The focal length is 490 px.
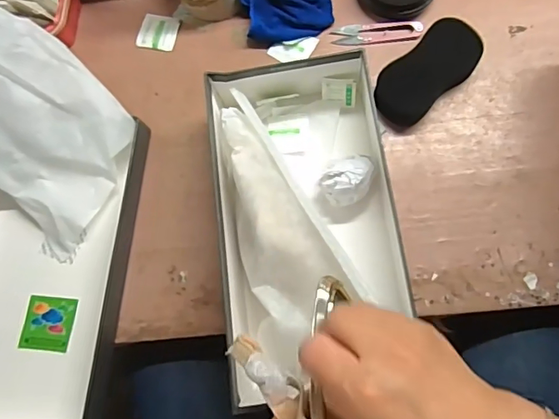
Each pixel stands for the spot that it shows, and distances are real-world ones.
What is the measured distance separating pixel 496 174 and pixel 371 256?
160mm

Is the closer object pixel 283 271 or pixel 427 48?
pixel 283 271

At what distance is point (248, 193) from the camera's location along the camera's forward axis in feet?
1.437

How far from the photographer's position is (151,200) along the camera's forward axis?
0.543 meters

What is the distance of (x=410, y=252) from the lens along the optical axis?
49.7 cm

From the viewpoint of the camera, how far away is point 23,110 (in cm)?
49.7

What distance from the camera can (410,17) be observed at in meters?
0.526

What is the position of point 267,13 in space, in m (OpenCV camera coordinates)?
(-0.012, -0.224, 0.537)

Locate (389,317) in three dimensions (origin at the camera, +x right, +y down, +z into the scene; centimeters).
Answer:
(6.6, 6.2, 29.1)

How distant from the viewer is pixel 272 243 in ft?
1.422

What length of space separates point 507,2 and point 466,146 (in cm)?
18.7

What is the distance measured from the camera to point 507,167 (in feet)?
1.617

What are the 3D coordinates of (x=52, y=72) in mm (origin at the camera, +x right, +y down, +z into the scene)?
(-220, -136, 493)

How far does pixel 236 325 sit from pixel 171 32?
1.128 ft

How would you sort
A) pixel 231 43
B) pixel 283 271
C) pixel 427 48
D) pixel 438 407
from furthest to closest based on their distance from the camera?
pixel 231 43
pixel 427 48
pixel 283 271
pixel 438 407

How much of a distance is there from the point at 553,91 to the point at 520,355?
284 millimetres

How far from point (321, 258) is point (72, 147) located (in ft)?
0.916

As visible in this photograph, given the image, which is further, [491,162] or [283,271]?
[491,162]

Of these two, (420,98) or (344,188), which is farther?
(420,98)

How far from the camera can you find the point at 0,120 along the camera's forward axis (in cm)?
49.6

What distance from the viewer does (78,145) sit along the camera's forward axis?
1.683 feet

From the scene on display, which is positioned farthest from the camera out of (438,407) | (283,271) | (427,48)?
(427,48)

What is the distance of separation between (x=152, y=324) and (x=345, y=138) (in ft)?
0.886
